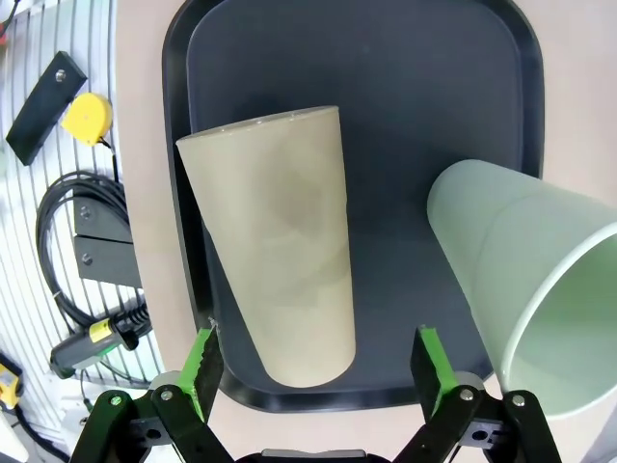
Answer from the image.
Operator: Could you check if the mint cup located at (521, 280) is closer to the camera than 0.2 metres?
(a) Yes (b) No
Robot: (a)
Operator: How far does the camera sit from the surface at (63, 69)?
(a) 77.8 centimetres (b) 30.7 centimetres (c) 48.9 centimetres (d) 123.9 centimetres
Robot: (b)
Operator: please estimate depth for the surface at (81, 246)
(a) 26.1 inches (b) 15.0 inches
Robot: (b)
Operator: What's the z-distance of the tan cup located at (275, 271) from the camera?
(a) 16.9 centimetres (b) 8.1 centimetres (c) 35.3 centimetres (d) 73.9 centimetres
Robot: (a)
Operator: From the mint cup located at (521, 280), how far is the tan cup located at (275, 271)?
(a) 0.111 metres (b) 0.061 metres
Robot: (a)
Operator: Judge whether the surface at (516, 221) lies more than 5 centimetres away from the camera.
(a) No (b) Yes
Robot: (b)
